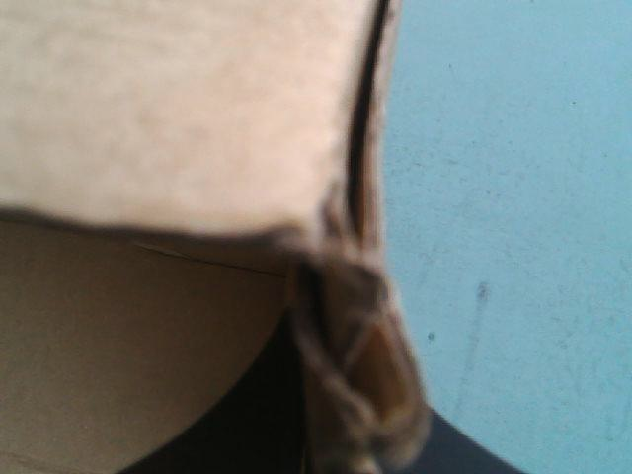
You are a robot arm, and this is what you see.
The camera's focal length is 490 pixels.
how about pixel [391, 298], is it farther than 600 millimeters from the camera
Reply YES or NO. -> NO
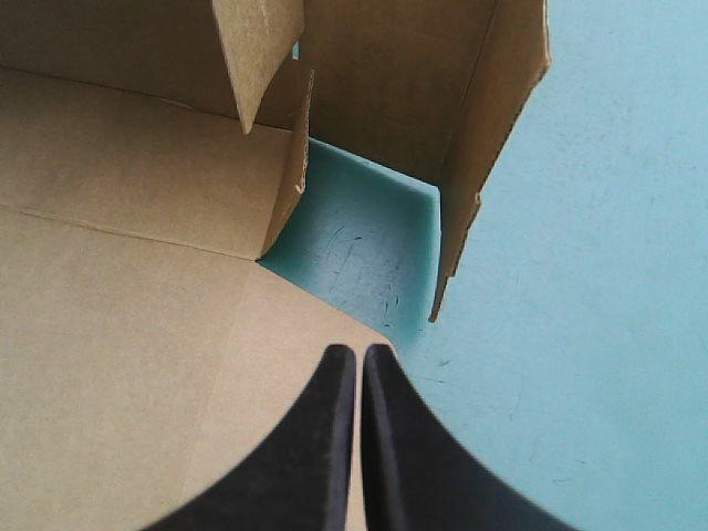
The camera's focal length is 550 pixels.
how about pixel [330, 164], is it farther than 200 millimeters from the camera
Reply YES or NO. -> YES
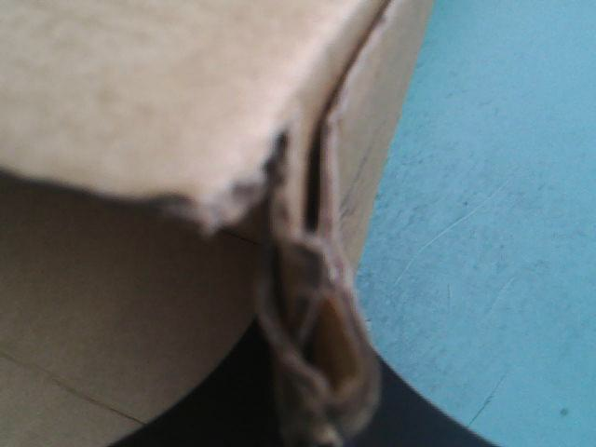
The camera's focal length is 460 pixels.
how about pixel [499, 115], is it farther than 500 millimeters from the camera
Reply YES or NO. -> NO
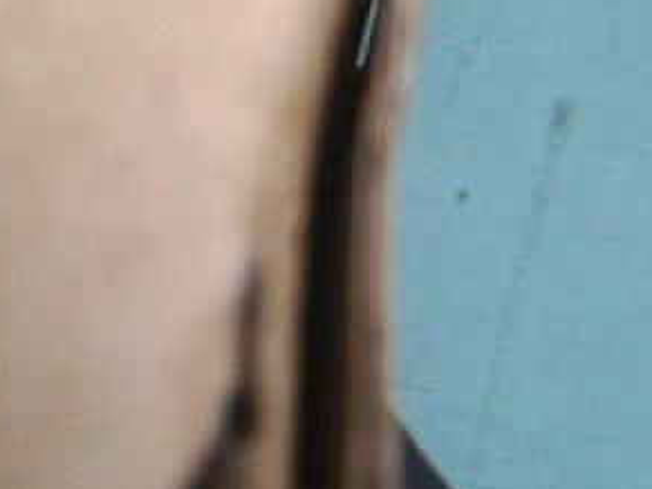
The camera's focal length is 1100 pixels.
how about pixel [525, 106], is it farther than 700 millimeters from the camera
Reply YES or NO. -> NO
